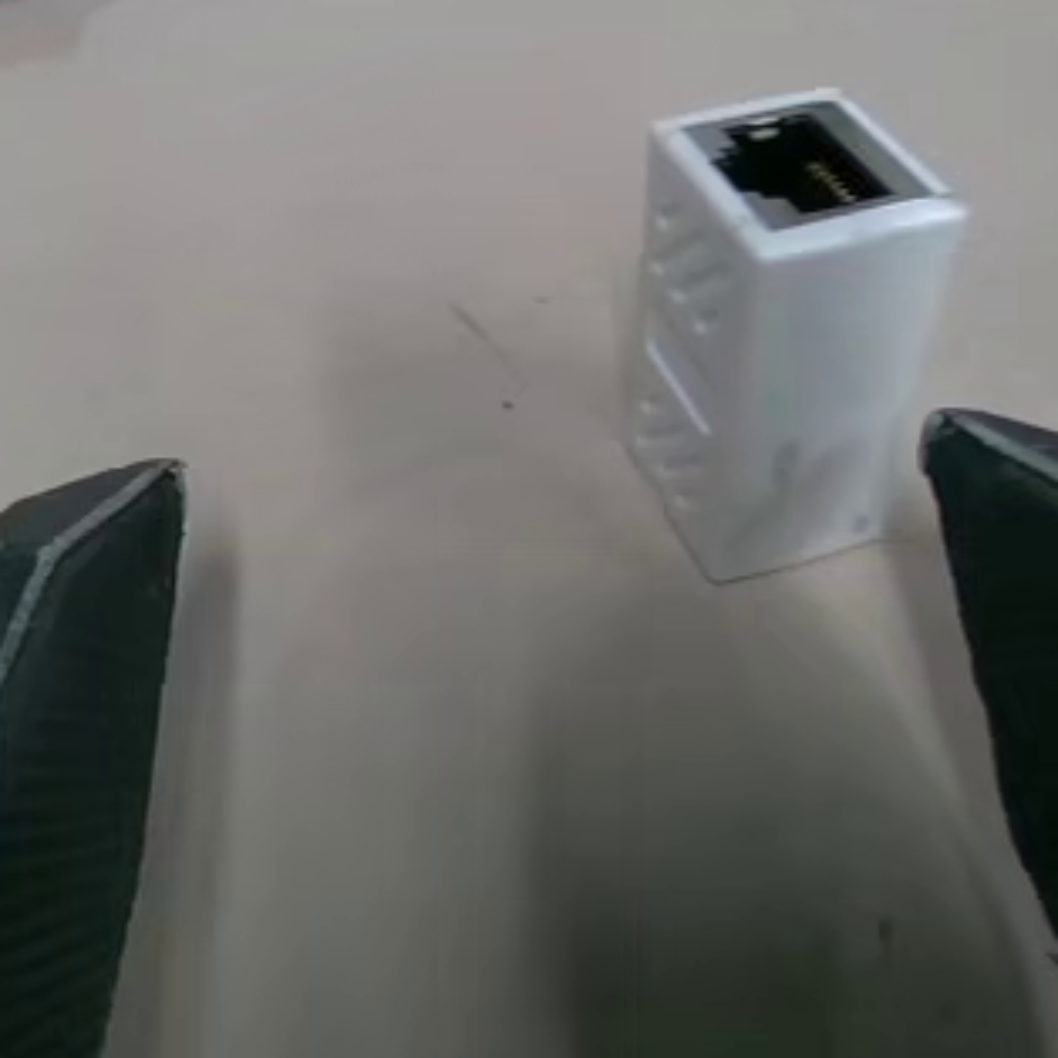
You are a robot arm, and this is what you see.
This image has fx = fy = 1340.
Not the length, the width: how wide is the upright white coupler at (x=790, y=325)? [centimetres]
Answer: Around 2.3 cm, I'd say.
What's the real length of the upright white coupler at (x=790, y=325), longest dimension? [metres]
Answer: My estimate is 0.039 m.
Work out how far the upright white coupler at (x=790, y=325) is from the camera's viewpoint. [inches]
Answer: I'd say 3.8 in.
